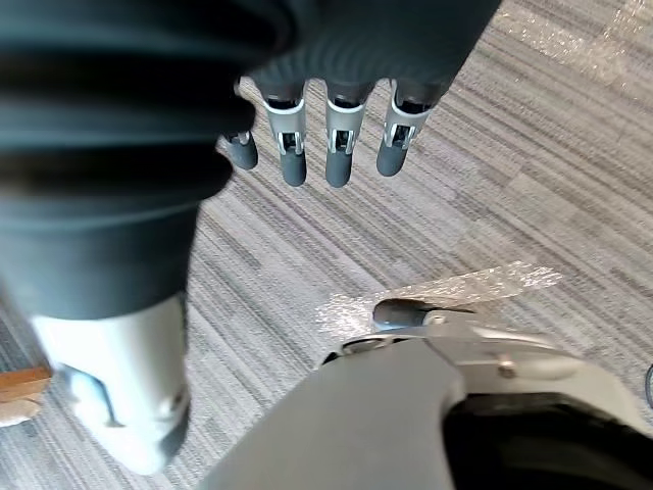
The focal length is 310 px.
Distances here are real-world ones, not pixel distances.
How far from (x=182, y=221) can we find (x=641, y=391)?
67.2cm

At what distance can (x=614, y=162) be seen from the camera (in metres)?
0.485

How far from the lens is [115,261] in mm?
64

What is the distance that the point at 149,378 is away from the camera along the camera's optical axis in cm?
8.0

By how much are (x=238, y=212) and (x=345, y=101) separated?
21.16 inches

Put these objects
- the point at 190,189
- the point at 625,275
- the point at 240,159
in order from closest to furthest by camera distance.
the point at 190,189 → the point at 240,159 → the point at 625,275

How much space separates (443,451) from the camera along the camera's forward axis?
0.104 meters

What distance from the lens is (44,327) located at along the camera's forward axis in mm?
69

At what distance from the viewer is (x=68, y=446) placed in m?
0.684

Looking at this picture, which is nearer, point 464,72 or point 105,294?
point 105,294

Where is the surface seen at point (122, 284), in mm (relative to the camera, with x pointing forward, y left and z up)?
(68, 43, -6)

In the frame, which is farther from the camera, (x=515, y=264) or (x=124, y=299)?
(x=515, y=264)

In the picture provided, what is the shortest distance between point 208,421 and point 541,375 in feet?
2.037

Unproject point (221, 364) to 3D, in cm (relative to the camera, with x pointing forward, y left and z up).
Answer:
(61.0, 19.2, -21.4)

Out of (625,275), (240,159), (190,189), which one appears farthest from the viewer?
(625,275)

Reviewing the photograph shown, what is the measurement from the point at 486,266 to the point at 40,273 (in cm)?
55.6

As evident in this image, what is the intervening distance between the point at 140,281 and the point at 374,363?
0.111 metres

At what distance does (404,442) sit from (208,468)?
650 millimetres

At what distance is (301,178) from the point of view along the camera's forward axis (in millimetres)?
180

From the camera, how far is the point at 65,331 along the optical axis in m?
0.069

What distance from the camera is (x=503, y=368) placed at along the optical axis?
6.02 inches

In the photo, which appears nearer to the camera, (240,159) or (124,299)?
(124,299)

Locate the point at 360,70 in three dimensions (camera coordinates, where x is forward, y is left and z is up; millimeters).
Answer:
(70, -10, 42)
